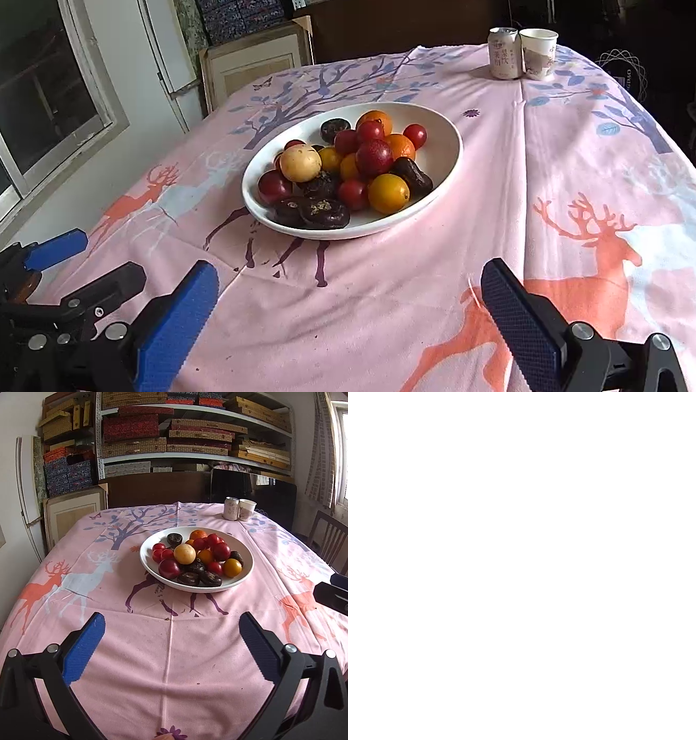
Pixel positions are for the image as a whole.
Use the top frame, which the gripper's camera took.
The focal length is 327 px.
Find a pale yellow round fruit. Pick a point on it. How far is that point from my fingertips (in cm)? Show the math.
Where the fingertips would meet: at (354, 261), depth ~ 12.9 cm
Pale yellow round fruit: at (300, 163), depth ~ 33.2 cm
Ahead = object depth - fingertip depth = 33.2 - 12.9 = 20.3 cm
Right of the fingertips ~ -5.3 cm
Down from the fingertips ~ -4.4 cm
Total distance = sqrt(ahead**2 + right**2 + down**2) = sqrt(20.3**2 + (-5.3)**2 + (-4.4)**2) = 21.4 cm
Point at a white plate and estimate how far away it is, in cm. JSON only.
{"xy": [447, 138], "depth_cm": 36.9}
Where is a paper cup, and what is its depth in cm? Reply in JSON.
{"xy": [538, 55], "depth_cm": 47.7}
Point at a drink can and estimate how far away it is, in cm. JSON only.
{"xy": [503, 53], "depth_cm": 51.4}
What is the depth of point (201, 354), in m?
0.219
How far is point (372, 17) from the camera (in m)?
1.296
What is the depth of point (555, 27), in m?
0.992
